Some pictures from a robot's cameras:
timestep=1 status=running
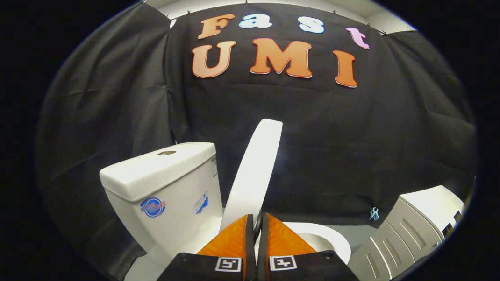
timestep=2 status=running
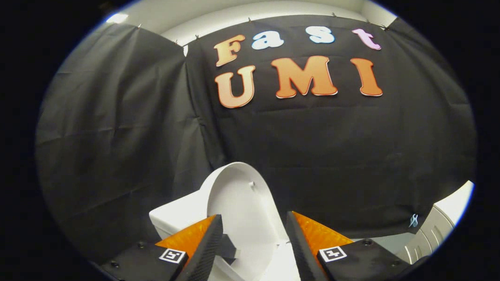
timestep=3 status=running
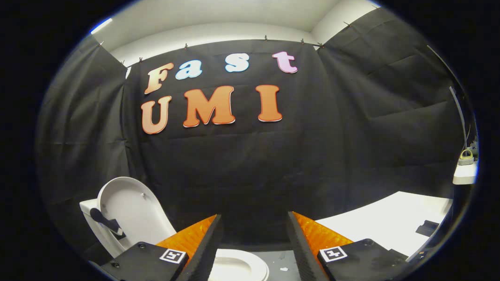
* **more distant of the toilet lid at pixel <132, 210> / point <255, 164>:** point <255, 164>
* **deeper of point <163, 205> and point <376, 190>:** point <163, 205>
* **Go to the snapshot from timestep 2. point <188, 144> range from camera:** 1.13 meters
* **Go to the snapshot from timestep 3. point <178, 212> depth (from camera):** 1.05 meters
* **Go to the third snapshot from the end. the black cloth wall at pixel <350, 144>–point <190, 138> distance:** 1.19 meters
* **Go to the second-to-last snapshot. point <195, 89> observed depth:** 1.24 meters
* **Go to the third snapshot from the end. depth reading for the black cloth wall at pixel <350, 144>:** 0.90 meters
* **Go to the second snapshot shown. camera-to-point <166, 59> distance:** 0.99 meters
